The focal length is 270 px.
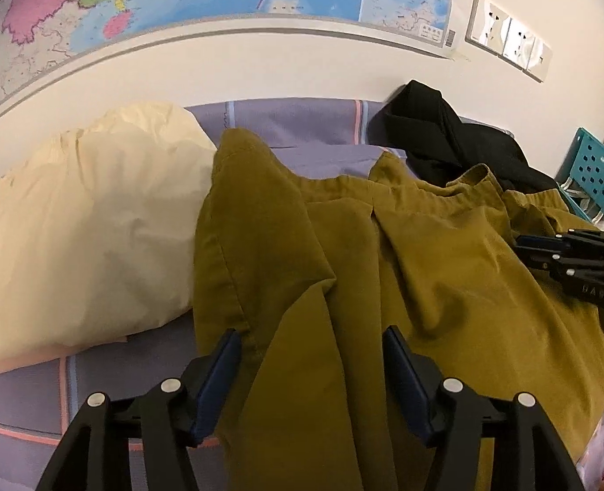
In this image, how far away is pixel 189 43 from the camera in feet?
0.75

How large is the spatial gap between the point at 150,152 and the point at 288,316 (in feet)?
0.56

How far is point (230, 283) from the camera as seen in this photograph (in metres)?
0.12

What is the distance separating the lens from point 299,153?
0.30m

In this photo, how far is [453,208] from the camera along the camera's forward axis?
192 millimetres

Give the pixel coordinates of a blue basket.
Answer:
(591, 166)

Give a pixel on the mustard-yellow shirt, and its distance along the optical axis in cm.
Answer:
(396, 268), 15.3 cm

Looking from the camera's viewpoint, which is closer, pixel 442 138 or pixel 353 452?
pixel 353 452

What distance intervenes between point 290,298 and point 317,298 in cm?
1.2

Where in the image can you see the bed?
[21,436]

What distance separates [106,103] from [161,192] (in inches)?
8.53

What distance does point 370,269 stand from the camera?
128 millimetres

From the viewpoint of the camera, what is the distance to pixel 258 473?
6.5 cm

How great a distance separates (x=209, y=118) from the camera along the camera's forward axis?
0.952ft

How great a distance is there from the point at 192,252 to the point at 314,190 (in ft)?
0.31

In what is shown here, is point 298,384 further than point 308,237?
No

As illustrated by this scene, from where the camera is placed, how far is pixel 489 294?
0.431 ft

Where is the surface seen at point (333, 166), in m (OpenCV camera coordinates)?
(0.032, -0.083, 0.277)

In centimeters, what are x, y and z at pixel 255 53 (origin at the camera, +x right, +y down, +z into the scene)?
(-5.6, -22.9, 26.2)

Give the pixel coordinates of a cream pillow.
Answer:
(74,224)

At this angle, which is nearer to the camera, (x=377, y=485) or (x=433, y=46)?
(x=377, y=485)
